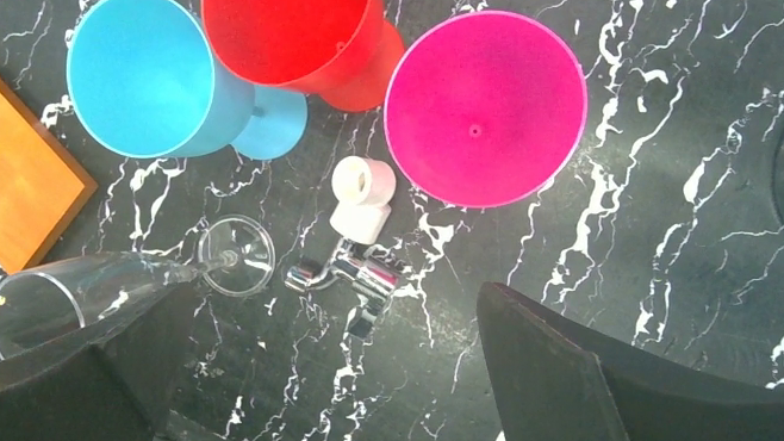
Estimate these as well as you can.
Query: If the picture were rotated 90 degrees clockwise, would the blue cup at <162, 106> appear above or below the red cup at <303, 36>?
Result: Above
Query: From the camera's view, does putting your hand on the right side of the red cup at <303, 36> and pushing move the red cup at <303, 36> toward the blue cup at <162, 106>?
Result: Yes
